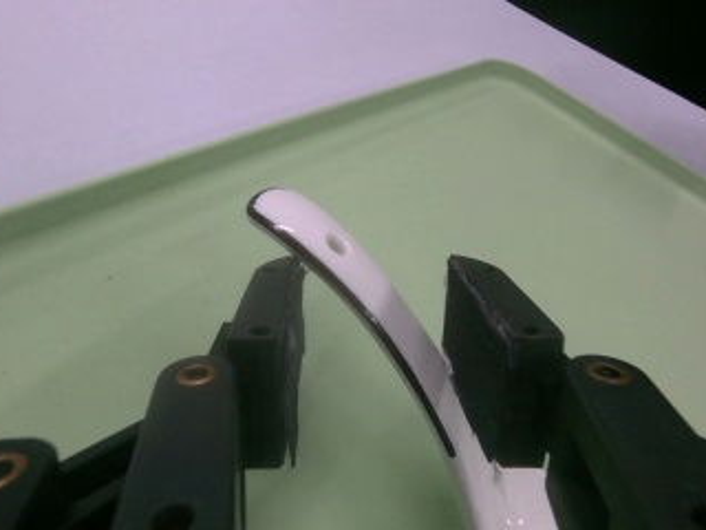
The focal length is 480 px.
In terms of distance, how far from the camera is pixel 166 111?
0.665ft

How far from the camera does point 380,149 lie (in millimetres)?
234

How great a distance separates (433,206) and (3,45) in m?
0.199

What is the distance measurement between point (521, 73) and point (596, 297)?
0.199m

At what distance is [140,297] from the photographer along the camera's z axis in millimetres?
137

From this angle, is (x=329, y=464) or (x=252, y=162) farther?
(x=252, y=162)

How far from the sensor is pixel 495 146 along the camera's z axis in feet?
0.907

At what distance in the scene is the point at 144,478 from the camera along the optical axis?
0.049 meters

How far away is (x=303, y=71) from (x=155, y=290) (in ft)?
0.572

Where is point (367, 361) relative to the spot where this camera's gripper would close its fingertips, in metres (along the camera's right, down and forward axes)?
(0.000, 0.022, 0.036)

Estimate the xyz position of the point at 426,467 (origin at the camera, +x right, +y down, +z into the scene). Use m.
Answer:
(0.020, 0.056, 0.133)

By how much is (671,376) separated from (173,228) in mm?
198

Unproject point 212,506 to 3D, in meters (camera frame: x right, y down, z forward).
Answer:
(-0.014, 0.024, 0.046)

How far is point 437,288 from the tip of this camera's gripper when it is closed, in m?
0.074

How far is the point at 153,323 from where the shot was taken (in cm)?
13.3

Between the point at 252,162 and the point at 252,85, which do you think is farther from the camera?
the point at 252,85

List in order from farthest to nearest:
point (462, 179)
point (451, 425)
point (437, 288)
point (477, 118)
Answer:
point (477, 118)
point (462, 179)
point (437, 288)
point (451, 425)

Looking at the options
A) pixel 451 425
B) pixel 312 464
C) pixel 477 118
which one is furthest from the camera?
pixel 477 118

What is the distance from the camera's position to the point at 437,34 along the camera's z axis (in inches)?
15.06

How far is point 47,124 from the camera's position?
6.85 inches

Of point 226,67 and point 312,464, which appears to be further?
point 226,67

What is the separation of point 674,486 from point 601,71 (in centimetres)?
49.8

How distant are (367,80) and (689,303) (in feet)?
0.672

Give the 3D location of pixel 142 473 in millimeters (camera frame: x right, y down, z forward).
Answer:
(-23, 22, 50)

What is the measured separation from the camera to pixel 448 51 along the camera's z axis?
0.362 meters

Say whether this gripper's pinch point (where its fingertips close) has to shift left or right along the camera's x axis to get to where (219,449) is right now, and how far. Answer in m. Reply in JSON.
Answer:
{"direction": "left", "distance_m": 0.019}

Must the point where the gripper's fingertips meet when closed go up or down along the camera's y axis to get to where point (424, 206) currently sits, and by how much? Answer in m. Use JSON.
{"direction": "up", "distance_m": 0.033}
